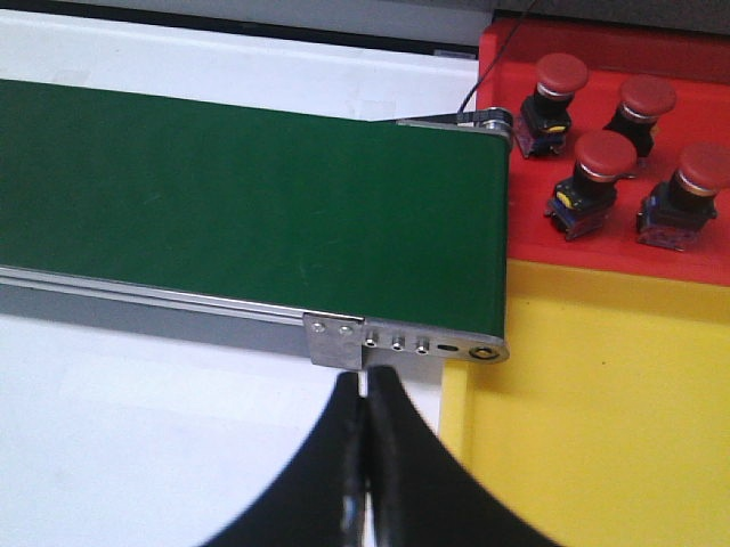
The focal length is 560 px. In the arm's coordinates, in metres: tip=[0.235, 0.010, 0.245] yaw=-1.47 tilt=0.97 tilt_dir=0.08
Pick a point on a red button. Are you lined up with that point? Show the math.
Red button: at (561, 71)
Spot straight below the gripper: below the image
Offset right in the image ≈ 0.142 m
Offset up in the image ≈ 0.296 m
Image right, in the arm's axes = (cos(yaw), sin(yaw)) = (cos(-1.47), sin(-1.47)) = (0.101, -0.995)
Image up, in the arm's axes = (-sin(yaw), cos(yaw)) = (0.995, 0.101)
Move = offset right · image right + offset up · image up = 0.142 · (0.101, -0.995) + 0.296 · (0.995, 0.101) = (0.309, -0.111) m
Target = tip + move = (0.235, 0.010) + (0.309, -0.111) = (0.544, -0.101) m
Distance to move = √(0.309² + (-0.111)²) = 0.328 m
Lined up (within 0.02 m)? 0.328 ≥ 0.02, so no
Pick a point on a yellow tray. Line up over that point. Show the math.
Yellow tray: at (597, 432)
Spot straight below the gripper: below the image
Offset right in the image ≈ 0.137 m
Offset up in the image ≈ 0.069 m
Image right, in the arm's axes = (cos(yaw), sin(yaw)) = (cos(-1.47), sin(-1.47)) = (0.101, -0.995)
Image up, in the arm's axes = (-sin(yaw), cos(yaw)) = (0.995, 0.101)
Move = offset right · image right + offset up · image up = 0.137 · (0.101, -0.995) + 0.069 · (0.995, 0.101) = (0.082, -0.129) m
Target = tip + move = (0.235, 0.010) + (0.082, -0.129) = (0.317, -0.119) m
Distance to move = √(0.082² + (-0.129)²) = 0.153 m
Lined up to begin with (within 0.02 m)? 0.153 ≥ 0.02, so no
